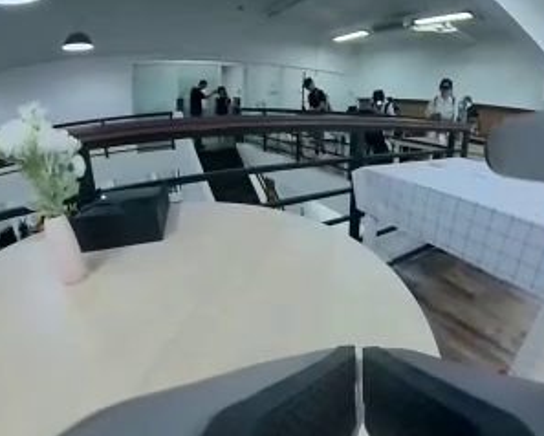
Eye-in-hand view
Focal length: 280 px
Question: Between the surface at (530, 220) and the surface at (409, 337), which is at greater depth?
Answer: surface at (530, 220)

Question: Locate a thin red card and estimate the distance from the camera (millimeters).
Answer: thin red card not found

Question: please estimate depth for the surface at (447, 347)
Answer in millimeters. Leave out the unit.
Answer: 991

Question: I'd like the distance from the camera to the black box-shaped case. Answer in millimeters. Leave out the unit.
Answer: 593

